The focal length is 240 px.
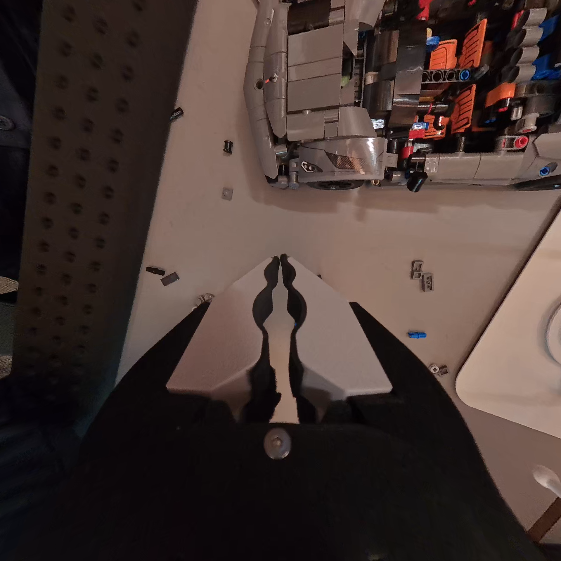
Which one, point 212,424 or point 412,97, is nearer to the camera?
point 212,424

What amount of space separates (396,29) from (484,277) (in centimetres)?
19.8

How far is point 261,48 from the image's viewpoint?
149 mm

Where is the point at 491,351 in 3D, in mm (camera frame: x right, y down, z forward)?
(199, 67, 222)

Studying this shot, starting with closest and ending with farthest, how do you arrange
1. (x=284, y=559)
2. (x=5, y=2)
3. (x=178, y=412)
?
(x=284, y=559)
(x=178, y=412)
(x=5, y=2)

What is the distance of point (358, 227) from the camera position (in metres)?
0.207

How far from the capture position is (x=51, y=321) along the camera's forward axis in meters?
0.220

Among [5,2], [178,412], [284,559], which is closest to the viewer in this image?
[284,559]

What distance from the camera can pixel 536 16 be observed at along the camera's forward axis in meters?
0.117

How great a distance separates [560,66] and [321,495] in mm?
217

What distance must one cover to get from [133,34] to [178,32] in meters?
0.030

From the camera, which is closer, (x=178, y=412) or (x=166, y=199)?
(x=178, y=412)

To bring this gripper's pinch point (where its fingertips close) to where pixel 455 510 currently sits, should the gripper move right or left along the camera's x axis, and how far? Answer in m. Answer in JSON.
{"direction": "right", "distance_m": 0.030}

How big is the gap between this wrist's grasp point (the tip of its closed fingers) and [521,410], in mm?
289

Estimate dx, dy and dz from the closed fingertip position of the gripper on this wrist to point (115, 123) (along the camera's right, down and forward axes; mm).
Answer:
(-126, -104, 27)

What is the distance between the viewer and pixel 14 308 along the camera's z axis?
1.098 ft

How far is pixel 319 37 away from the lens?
13.6cm

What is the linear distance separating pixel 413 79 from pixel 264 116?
0.093 meters

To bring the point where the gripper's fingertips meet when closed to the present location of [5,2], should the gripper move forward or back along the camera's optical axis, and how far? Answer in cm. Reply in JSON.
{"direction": "forward", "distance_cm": 5.2}

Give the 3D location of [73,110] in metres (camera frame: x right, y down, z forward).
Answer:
(-0.156, -0.129, 0.178)

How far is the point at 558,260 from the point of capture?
0.656 ft

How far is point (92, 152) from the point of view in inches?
7.27

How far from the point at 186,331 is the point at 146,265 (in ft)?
0.578

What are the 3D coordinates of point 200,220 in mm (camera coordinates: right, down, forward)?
(-72, -55, 213)

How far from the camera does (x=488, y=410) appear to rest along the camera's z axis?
235mm

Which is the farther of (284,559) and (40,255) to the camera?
(40,255)

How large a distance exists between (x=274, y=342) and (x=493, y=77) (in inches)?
9.70
